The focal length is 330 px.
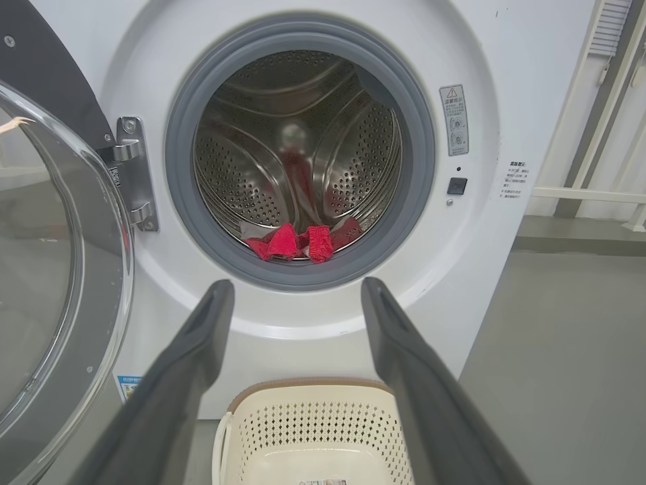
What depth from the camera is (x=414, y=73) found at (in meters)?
0.37

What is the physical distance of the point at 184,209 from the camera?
42.0 centimetres

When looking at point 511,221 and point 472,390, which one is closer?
point 511,221

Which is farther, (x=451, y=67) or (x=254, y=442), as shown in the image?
(x=254, y=442)

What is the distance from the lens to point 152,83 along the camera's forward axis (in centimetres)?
34.8

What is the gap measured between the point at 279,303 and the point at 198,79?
313mm

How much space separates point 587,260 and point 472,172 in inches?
57.89

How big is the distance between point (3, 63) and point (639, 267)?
7.028ft

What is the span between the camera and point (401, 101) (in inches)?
14.97

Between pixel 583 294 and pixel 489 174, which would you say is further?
pixel 583 294

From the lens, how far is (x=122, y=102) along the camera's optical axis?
0.35 metres

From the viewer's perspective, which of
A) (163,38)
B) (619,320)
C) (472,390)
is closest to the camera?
(163,38)

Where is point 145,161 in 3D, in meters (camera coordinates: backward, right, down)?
(-0.376, -0.210, -0.096)

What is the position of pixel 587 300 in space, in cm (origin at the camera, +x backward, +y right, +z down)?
(-123.2, 95.5, 21.1)

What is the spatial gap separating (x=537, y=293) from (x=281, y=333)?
43.16 inches

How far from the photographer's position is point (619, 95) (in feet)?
4.15

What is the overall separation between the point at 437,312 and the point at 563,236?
4.377 feet

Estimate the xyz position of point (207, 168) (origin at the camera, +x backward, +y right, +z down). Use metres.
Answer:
(-0.450, -0.160, -0.103)

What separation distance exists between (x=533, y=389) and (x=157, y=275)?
87.0 centimetres

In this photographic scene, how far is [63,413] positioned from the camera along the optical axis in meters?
0.28

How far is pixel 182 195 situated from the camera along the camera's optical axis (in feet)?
1.34

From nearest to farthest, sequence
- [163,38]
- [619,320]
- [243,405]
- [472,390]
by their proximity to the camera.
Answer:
[163,38]
[243,405]
[472,390]
[619,320]

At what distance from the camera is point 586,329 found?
107.4cm
